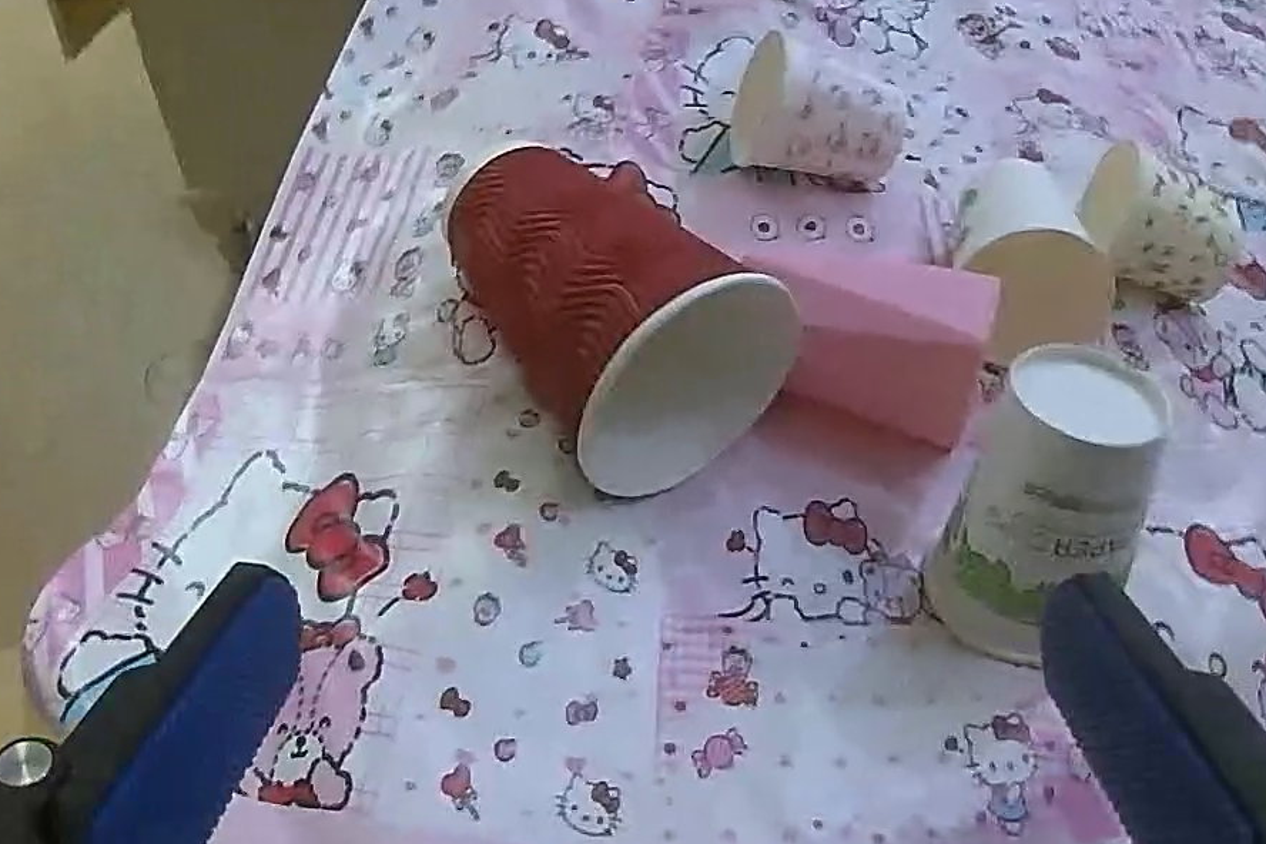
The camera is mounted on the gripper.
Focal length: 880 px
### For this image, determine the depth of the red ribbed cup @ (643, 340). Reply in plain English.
Depth: 24.8 centimeters.

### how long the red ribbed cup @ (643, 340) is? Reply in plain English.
Around 13.6 centimeters, longest side.

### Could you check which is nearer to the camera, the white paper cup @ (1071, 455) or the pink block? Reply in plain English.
the white paper cup

